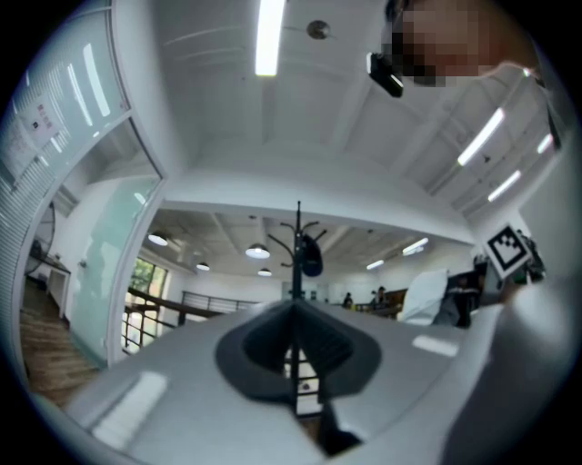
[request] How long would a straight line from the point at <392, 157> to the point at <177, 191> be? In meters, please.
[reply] 3.935
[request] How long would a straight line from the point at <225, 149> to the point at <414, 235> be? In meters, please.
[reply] 3.695
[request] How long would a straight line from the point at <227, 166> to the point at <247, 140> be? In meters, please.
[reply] 0.705
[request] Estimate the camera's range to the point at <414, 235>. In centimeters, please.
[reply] 200.8
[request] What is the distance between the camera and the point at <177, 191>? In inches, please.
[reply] 59.0
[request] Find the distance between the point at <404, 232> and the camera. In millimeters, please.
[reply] 1921
